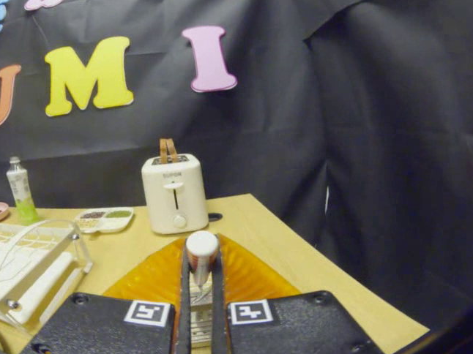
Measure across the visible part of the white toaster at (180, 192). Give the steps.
Physical size ≈ 11.3 cm
Edges: (146, 198), (203, 189)
Apparent size = √((203 - 146)² + (198 - 189)²) = 58 px
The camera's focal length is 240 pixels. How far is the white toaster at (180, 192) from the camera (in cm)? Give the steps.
Depth = focal length × physical size / apparent size = 240 × 11.3 / 58 = 46.8 cm
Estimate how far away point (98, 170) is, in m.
0.74
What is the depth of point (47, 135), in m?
0.71
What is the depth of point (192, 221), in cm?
44.0
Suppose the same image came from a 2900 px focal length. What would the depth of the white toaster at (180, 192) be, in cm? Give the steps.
Depth = focal length × physical size / apparent size = 2900 × 11.3 / 58 = 565.0 cm
